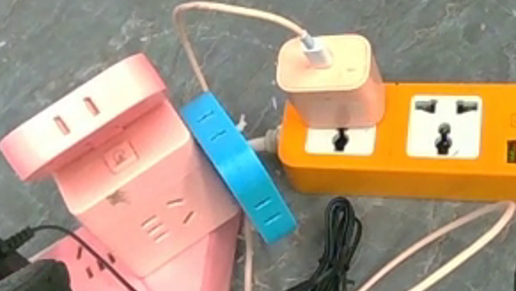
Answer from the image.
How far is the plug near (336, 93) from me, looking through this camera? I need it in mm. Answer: 339 mm
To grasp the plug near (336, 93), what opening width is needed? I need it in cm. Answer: 4.6 cm
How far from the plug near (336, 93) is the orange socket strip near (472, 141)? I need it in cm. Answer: 7.1 cm
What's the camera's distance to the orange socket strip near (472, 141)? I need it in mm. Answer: 359 mm
